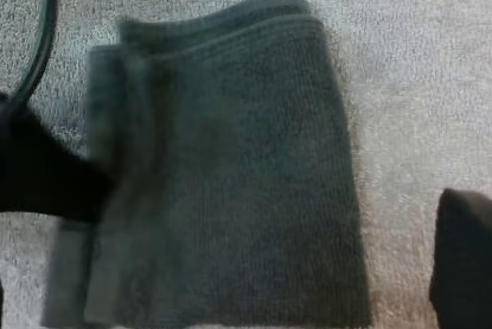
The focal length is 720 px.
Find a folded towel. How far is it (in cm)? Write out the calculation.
Pixel: (246, 164)
Edge pixels: (199, 16), (207, 323)
Span in pixels = √((207 − 199)² + (323 − 16)²) = 307 px
Physical span ≈ 16.1 cm
Depth = focal length × physical span ÷ span in pixels = 720 × 16.1 ÷ 307 = 37.8 cm
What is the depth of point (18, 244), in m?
0.379
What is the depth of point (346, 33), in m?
0.375
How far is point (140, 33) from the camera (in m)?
0.404
